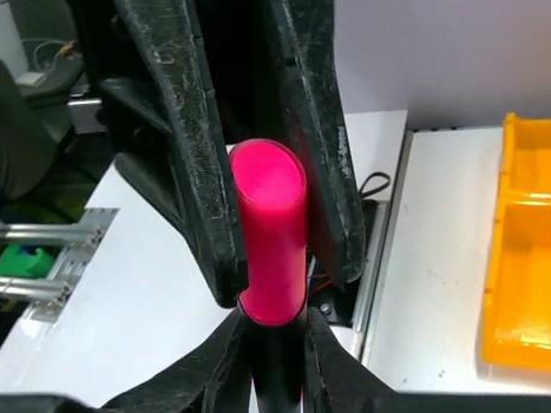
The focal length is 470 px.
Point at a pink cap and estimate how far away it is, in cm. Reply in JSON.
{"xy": [268, 174], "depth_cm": 9.4}
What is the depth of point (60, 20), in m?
2.38
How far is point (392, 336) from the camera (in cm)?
54.9
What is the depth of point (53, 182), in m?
2.53
